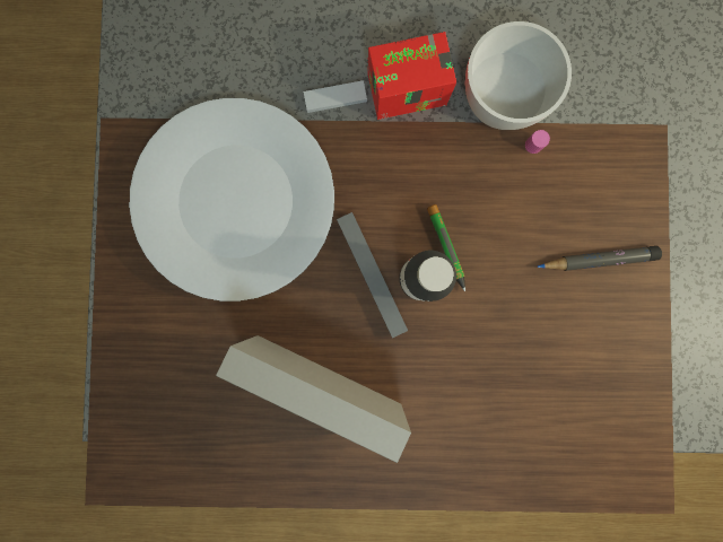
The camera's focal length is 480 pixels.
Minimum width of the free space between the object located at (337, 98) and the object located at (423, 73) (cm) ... 0.7
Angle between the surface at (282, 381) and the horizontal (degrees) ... 0
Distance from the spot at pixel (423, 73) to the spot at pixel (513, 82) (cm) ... 11.8
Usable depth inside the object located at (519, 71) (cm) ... 4.2
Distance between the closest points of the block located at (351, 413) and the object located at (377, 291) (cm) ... 6.1
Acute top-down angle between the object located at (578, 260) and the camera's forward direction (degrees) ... 87
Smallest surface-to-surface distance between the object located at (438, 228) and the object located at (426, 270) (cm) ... 0.9
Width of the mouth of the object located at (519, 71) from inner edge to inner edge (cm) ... 9.7
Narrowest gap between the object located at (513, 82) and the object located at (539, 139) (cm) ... 0.8
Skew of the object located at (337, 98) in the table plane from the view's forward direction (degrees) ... 83
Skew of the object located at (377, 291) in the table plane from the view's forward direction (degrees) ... 22
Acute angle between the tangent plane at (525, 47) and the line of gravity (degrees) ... 14
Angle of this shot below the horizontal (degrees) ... 87
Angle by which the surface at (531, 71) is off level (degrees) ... 1
